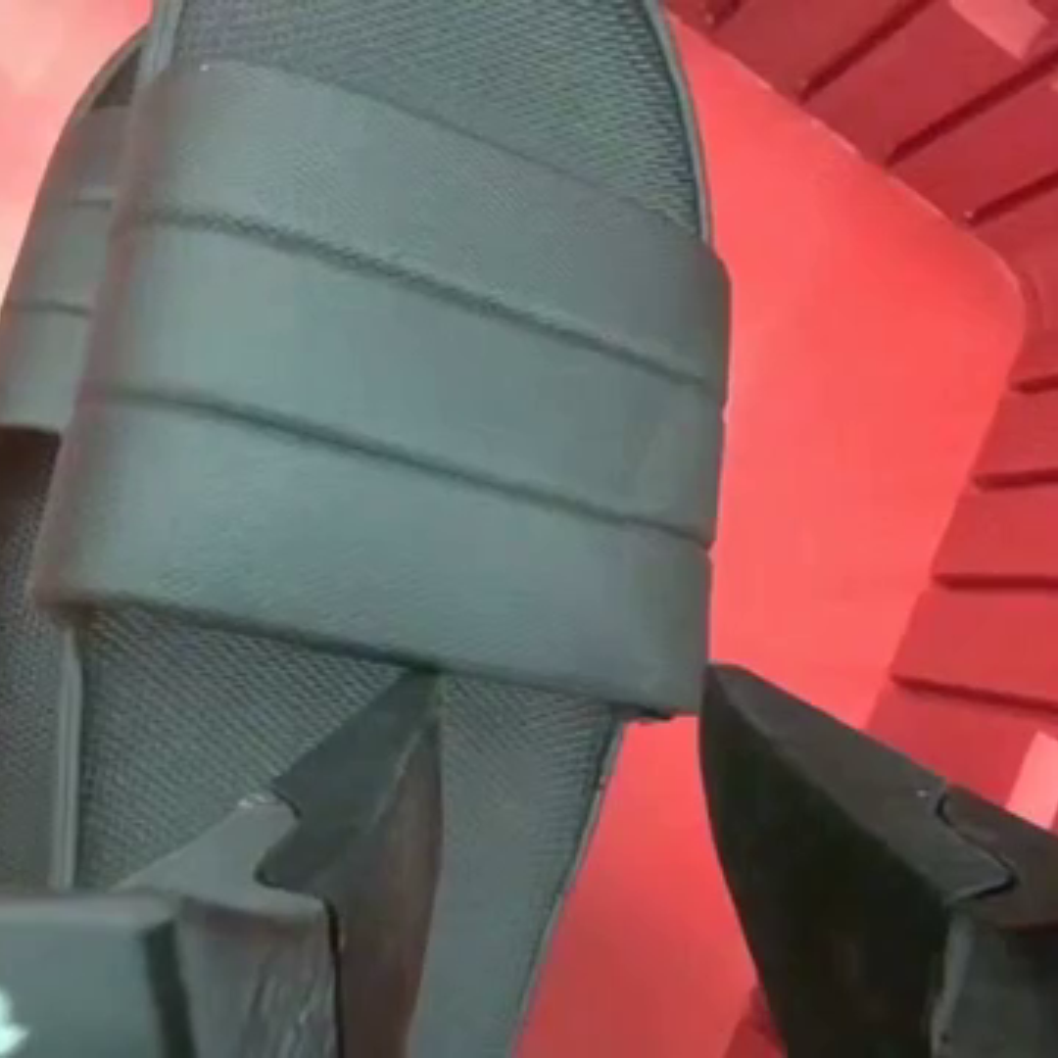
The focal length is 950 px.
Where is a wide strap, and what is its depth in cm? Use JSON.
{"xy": [395, 451], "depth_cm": 9.8}
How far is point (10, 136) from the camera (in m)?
0.212
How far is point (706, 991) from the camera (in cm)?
24.0
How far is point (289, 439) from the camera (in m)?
0.095
